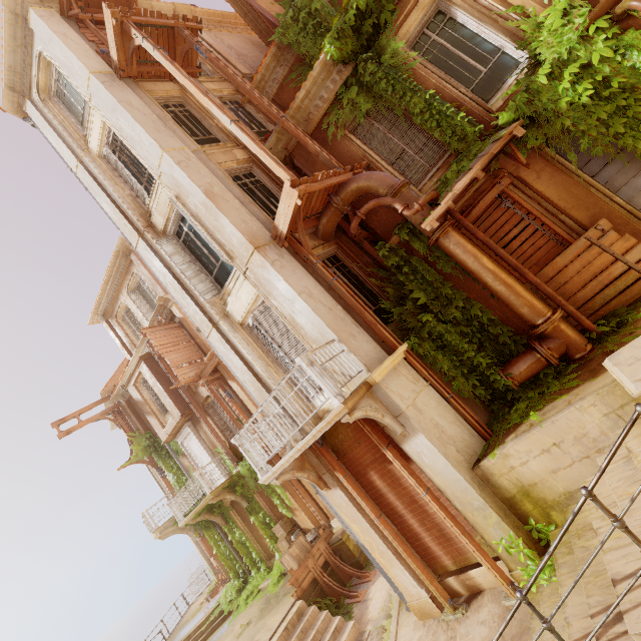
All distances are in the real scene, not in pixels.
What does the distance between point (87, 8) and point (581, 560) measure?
734 inches

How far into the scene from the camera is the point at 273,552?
15.3 meters

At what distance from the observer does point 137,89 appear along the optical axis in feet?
31.9

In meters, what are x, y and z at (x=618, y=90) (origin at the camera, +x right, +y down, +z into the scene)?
(5.46, -4.21, 5.88)

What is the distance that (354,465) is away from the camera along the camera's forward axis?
24.9 feet

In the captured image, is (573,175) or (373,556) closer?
(573,175)

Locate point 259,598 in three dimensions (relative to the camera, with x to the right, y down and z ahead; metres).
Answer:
(-2.53, 11.61, 13.39)

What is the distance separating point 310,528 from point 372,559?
6.53 m

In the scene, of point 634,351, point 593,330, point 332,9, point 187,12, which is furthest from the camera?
point 187,12

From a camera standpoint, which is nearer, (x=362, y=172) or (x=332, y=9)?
(x=362, y=172)

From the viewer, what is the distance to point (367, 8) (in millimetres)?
7570

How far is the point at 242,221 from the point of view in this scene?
7785mm

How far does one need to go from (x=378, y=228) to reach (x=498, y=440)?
215 inches

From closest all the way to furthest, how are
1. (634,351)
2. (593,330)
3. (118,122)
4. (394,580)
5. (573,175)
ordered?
(634,351) < (593,330) < (573,175) < (394,580) < (118,122)

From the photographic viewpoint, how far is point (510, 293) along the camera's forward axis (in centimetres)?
653

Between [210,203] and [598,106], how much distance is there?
27.1 feet

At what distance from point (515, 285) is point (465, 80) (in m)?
5.20

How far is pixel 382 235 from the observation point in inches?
325

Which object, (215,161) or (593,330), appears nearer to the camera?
(593,330)

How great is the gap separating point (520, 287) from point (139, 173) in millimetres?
10993

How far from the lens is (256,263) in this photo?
7488mm

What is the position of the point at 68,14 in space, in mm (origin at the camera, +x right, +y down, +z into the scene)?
(-8314, -10099, 10578)

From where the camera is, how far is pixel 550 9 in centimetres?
616
